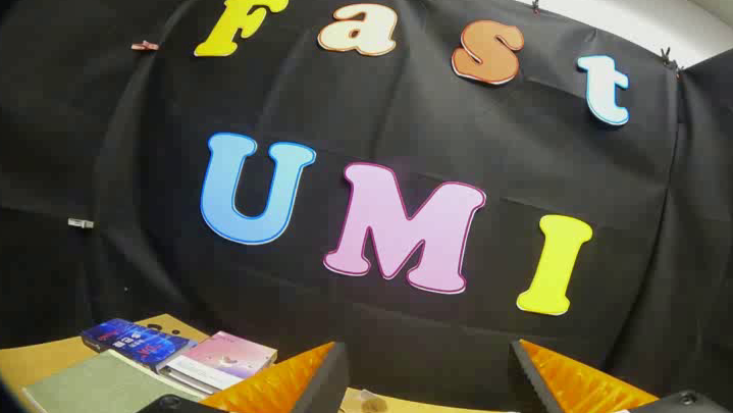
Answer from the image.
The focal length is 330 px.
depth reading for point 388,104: 864 mm
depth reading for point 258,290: 890 mm
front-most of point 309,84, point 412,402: point 412,402
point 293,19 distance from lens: 943 mm
